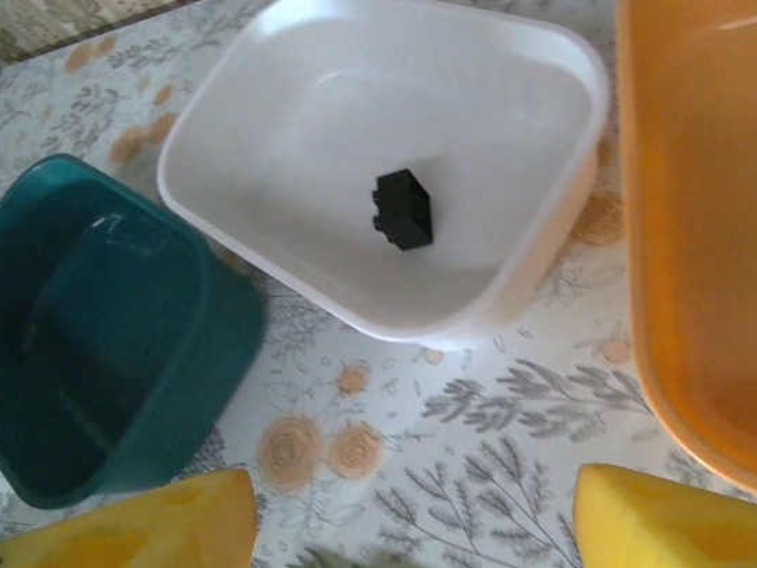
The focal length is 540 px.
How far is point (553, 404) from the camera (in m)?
0.250
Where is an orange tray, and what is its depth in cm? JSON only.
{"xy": [732, 42], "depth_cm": 26.9}
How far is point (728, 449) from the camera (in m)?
0.206
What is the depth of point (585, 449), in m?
0.238
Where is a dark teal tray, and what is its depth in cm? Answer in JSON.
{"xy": [113, 338], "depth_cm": 38.2}
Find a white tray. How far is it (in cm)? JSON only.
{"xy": [343, 88], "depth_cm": 37.4}
